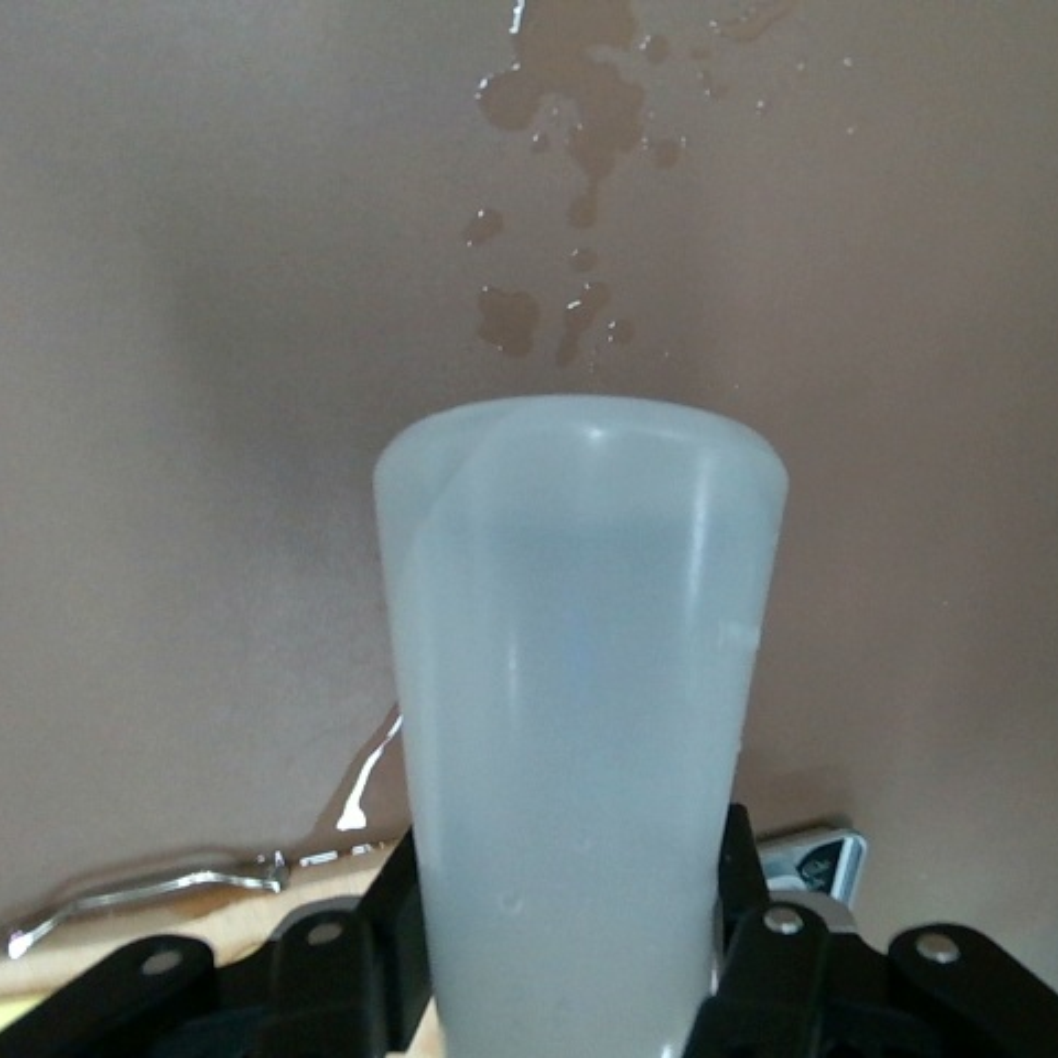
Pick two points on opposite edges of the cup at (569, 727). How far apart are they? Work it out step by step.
Physical size ≈ 5.2 cm
Edge pixels: (404, 727), (739, 727)
Size in pixels = 739 − 404 = 335 px
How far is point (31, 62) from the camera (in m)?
0.241
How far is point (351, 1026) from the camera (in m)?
0.091
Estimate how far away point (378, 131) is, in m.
0.278
